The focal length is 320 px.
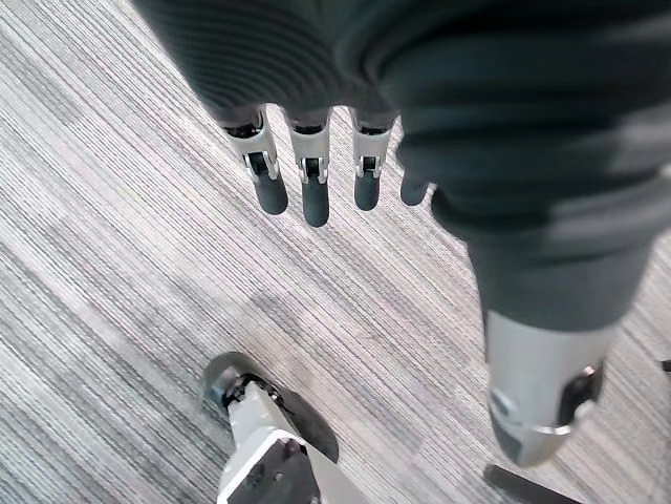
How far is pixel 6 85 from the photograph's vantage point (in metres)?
0.370

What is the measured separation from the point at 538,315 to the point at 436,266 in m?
0.418

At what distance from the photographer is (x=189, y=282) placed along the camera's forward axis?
0.382m

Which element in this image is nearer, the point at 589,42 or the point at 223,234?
the point at 589,42

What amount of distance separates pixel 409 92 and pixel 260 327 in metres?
0.370

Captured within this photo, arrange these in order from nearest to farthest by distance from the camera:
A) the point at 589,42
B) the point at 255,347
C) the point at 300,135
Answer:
the point at 589,42 < the point at 300,135 < the point at 255,347

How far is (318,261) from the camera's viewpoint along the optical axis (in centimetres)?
42.2

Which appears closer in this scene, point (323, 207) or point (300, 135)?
point (300, 135)

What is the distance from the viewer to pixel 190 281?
383 mm

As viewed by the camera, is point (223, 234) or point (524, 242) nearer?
point (524, 242)

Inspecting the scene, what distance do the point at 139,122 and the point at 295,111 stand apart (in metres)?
0.425

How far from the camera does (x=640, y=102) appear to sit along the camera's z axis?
3.9cm

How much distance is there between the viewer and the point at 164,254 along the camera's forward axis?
384mm

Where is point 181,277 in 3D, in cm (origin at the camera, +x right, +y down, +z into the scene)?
(-19.6, 2.0, 38.2)

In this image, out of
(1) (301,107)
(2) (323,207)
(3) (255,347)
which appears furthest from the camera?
(3) (255,347)

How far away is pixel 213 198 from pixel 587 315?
42.5 centimetres

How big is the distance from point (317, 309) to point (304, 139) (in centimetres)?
30.0

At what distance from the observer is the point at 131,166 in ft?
1.296

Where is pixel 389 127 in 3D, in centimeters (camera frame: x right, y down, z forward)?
(1.9, -5.6, 13.2)

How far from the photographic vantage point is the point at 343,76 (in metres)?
0.067

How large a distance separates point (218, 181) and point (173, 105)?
11.7 cm

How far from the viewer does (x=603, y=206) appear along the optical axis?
0.140 ft

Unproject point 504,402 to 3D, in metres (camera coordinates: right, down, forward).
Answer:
(0.031, 0.027, 0.061)
